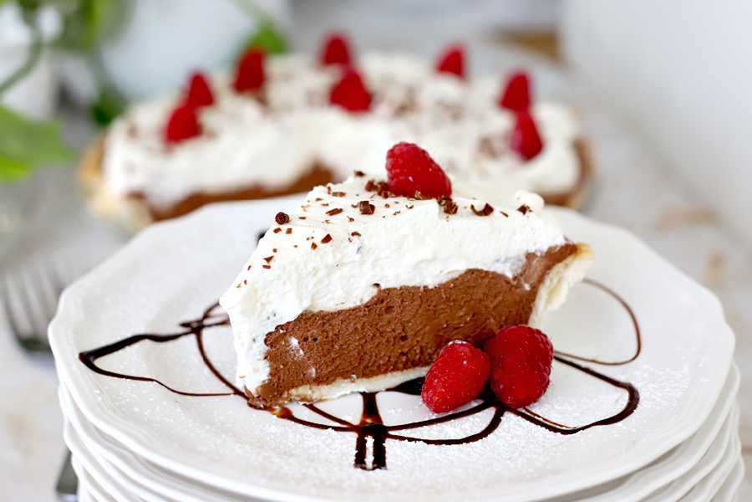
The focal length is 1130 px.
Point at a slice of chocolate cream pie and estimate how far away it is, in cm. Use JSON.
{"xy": [388, 284], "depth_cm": 34.5}
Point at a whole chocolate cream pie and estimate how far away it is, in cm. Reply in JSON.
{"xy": [326, 140], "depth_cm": 51.1}
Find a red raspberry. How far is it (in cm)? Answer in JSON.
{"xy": [520, 365], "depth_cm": 33.1}
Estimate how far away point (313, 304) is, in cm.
34.0
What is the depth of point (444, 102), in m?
0.53
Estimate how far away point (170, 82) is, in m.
0.56
